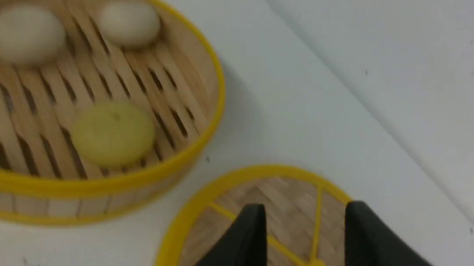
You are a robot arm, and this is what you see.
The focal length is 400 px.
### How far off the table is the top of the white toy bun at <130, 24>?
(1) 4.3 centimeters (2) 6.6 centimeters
2

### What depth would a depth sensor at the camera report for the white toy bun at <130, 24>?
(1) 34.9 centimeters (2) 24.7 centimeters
1

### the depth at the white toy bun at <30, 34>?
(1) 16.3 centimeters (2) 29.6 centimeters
2

